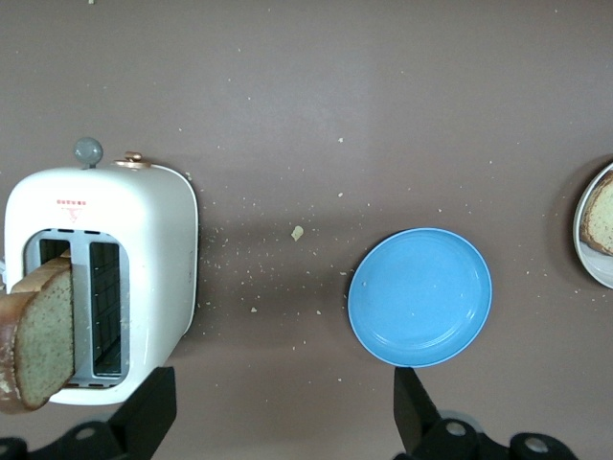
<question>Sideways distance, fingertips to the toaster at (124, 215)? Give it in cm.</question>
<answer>Approximately 14.7 cm left.</answer>
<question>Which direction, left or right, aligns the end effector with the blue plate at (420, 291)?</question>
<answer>I'm going with right.</answer>
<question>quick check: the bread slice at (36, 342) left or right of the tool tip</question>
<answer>From what I can see, left.</answer>
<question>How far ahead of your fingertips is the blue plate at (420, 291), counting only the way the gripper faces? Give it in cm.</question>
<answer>Around 35.3 cm to go.</answer>
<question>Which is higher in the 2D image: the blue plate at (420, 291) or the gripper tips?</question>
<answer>In the 2D image, the blue plate at (420, 291) appears higher than the gripper tips.</answer>
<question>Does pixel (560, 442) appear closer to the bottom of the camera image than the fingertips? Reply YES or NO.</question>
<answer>YES.</answer>
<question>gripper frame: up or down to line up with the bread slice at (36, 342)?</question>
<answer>It's down.</answer>
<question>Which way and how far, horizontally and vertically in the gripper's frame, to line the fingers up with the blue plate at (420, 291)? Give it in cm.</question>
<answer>The gripper should go 16.5 cm right and 4.9 cm down.</answer>
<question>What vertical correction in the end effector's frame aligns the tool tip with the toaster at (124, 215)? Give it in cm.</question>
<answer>The up/down move of the end effector in its own frame that lines it up with the toaster at (124, 215) is 6.5 cm up.</answer>
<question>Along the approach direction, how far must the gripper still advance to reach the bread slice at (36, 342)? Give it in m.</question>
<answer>0.115 m from the fingertips.</answer>
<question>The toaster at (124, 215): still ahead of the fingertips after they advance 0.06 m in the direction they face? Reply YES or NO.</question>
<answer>YES</answer>
